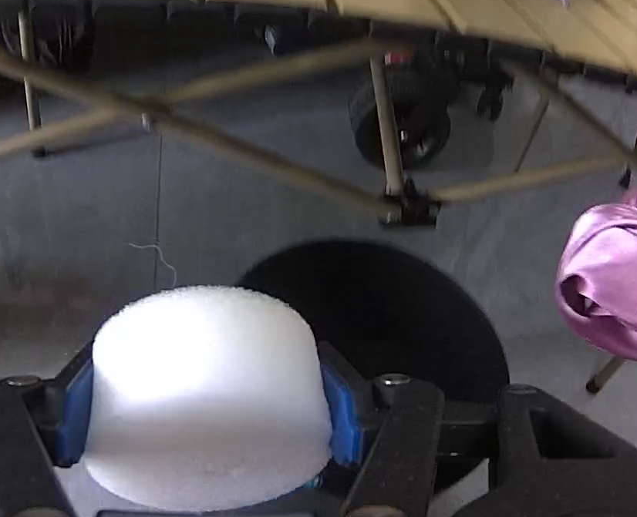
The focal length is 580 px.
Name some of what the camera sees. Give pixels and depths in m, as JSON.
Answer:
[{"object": "white foam block", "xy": [207, 401], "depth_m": 0.111}, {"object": "black round stool", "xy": [378, 307], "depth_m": 0.502}]

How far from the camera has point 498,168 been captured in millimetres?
1077

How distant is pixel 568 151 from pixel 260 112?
0.695 metres

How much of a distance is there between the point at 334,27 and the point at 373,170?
0.754 meters

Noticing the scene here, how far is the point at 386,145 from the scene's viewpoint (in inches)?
18.45

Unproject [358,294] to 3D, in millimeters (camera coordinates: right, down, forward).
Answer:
(35, 31, 497)

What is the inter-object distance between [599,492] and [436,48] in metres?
0.222

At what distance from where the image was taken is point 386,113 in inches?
18.84

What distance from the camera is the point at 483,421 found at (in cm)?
9.9

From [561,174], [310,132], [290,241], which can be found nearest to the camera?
[561,174]

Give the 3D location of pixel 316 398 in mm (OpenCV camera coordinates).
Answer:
(0, 30, 121)

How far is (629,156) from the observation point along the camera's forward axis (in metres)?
0.428

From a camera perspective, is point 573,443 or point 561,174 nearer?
point 573,443

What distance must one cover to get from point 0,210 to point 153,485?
30.18 inches

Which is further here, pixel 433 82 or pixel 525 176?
pixel 433 82

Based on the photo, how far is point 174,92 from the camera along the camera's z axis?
0.348m

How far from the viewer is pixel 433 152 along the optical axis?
972mm

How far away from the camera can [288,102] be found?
1.075m
